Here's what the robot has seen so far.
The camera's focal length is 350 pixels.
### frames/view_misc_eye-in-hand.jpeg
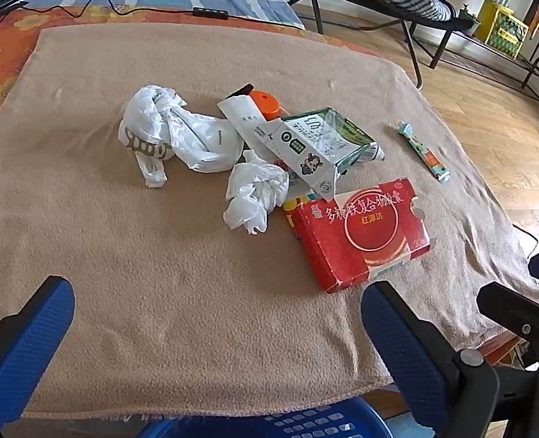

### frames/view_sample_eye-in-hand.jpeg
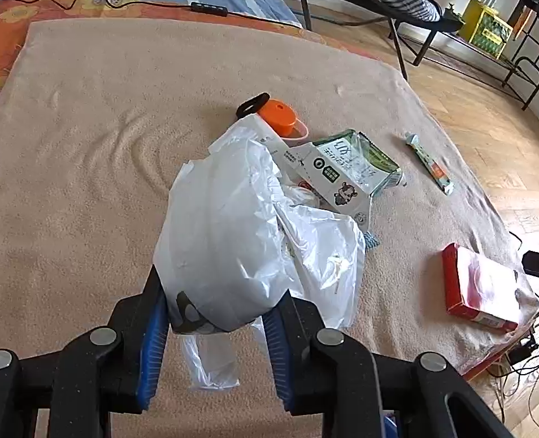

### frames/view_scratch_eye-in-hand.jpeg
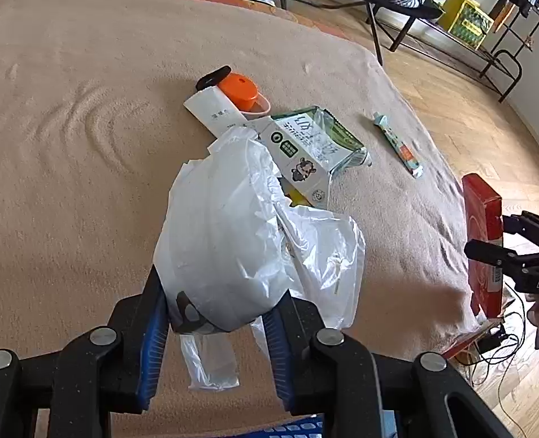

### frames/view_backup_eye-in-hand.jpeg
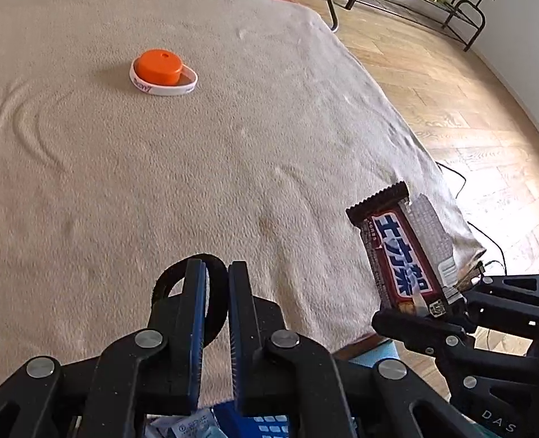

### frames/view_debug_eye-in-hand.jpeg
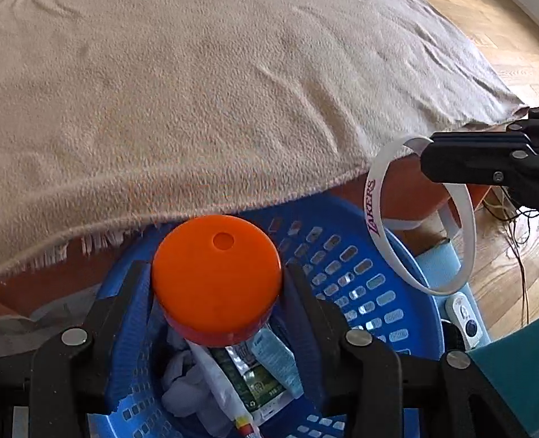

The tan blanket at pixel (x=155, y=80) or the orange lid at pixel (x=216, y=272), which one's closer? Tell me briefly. The orange lid, by the look of it.
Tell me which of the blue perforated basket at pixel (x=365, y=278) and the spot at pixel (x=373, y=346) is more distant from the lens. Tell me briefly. The farther one is the blue perforated basket at pixel (x=365, y=278).
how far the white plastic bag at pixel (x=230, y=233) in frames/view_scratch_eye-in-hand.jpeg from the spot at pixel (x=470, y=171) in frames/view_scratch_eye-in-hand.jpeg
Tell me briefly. It comes to 149.3 cm.
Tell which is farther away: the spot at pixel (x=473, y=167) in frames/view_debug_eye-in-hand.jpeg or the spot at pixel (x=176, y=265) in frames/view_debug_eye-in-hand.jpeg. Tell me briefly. The spot at pixel (x=473, y=167) in frames/view_debug_eye-in-hand.jpeg, it's more distant.
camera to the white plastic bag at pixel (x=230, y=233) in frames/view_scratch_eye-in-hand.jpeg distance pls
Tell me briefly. It's 9.0 cm away.
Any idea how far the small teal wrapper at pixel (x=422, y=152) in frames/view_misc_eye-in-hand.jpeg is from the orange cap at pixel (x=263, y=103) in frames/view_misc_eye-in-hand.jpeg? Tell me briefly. About 23.5 cm.
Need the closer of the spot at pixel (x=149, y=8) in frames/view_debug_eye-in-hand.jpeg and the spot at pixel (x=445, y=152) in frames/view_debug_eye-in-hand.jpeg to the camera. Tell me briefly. The spot at pixel (x=445, y=152) in frames/view_debug_eye-in-hand.jpeg.
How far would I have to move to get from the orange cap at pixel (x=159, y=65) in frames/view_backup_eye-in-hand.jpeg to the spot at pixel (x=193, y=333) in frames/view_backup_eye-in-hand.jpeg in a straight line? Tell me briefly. My estimate is 30.5 cm.
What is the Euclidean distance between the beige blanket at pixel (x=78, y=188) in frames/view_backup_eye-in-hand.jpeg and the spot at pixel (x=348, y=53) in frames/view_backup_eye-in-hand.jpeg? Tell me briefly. Looks like 50.7 cm.
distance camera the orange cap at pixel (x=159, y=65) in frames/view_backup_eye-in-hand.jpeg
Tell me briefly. I'd say 31.0 cm.
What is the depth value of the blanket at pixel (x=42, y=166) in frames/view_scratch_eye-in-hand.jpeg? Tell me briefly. It's 22.6 cm away.
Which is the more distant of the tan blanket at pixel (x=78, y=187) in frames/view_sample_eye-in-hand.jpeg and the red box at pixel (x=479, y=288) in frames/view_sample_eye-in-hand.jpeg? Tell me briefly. My answer is the red box.
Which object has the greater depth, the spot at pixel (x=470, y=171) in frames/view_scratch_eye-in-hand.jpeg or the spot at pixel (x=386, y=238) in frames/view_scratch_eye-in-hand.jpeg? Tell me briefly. The more distant is the spot at pixel (x=470, y=171) in frames/view_scratch_eye-in-hand.jpeg.
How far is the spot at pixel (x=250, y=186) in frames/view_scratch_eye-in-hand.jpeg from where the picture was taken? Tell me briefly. Somewhere near 9.6 cm.
